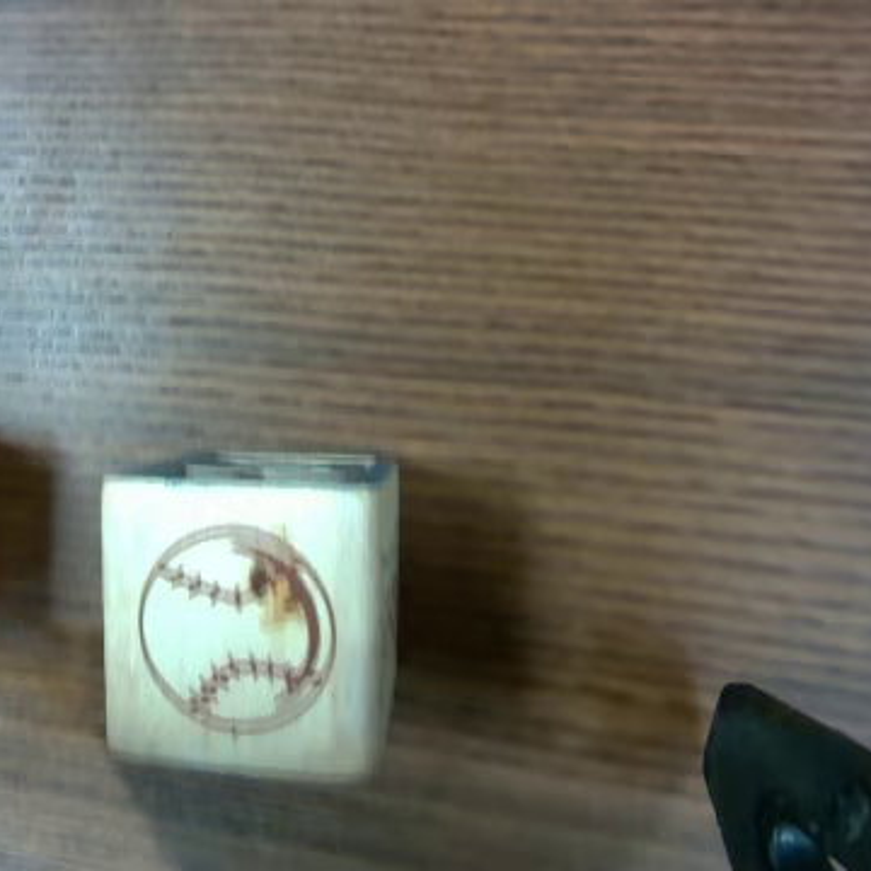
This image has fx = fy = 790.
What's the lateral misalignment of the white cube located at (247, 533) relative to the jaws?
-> 0.8 centimeters to the left
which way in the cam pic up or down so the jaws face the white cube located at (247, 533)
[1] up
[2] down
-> [1] up
